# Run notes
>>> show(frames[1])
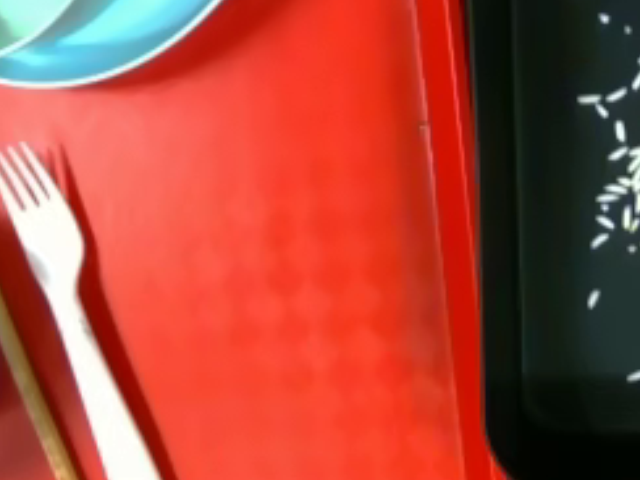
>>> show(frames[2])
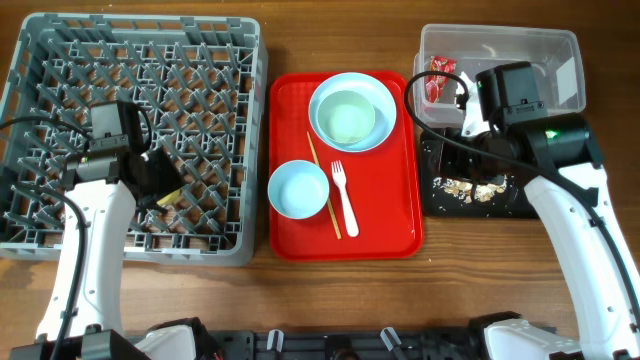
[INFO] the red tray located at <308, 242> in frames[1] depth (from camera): 29.8 cm
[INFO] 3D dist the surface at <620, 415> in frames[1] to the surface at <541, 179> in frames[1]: 8.1 cm
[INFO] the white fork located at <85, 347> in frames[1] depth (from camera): 32.0 cm
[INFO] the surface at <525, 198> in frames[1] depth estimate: 27.6 cm
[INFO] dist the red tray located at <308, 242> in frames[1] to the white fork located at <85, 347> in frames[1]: 9.6 cm
